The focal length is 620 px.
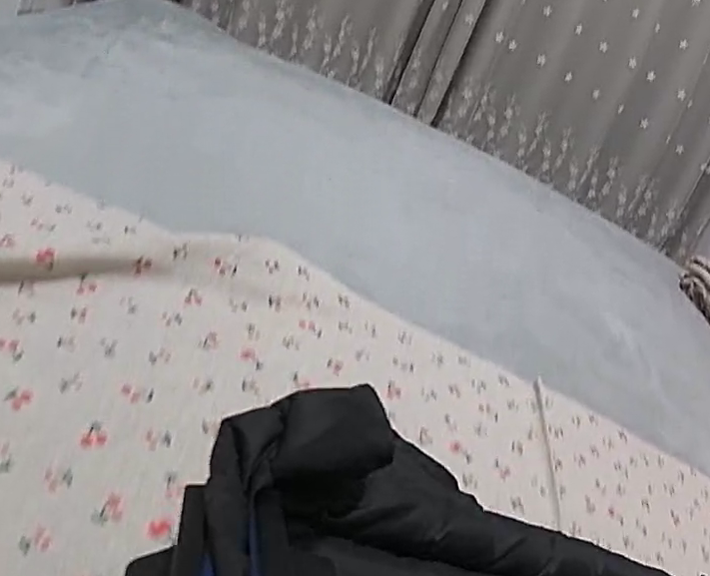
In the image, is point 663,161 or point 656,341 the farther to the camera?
point 663,161

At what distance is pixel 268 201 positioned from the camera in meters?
0.625

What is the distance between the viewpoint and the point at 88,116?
0.641 m

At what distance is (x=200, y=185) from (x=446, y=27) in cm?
170.7

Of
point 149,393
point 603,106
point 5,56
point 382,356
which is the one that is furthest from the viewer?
point 603,106

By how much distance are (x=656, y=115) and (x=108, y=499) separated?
2.369 metres

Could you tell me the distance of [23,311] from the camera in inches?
13.13

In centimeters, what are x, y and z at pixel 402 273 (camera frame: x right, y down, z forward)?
(4.8, -1.5, 61.3)

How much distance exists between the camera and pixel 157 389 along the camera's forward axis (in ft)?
1.093

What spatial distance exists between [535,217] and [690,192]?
1.596 m

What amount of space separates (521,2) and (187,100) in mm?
1617

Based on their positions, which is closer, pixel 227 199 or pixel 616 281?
pixel 227 199

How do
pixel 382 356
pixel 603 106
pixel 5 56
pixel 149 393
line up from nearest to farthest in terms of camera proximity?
pixel 149 393 → pixel 382 356 → pixel 5 56 → pixel 603 106

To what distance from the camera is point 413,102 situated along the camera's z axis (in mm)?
2117

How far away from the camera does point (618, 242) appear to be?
1.209 metres

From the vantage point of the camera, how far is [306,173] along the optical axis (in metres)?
0.739

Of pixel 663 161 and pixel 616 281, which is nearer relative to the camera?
pixel 616 281

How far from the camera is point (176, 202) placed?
54.4 cm

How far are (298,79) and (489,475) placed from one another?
37.03 inches

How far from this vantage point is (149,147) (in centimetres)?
62.8

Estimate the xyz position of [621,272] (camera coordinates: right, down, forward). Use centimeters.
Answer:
(47.4, -3.9, 102.2)

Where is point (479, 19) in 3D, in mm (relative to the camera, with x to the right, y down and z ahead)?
(469, -938, 2004)

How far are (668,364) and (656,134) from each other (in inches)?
66.84
